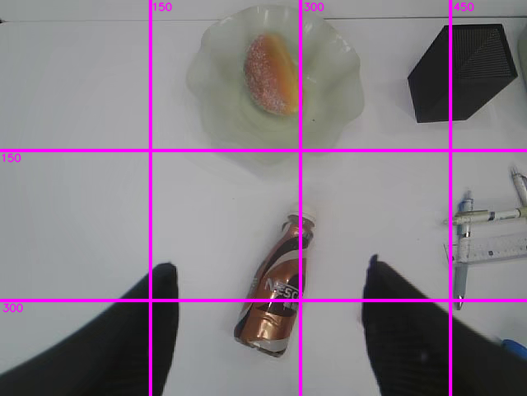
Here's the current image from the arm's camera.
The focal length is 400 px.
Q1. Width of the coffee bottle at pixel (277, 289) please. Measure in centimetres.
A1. 5.4 cm

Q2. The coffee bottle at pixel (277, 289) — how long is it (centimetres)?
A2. 15.3 cm

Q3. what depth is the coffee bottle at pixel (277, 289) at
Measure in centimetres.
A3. 42.0 cm

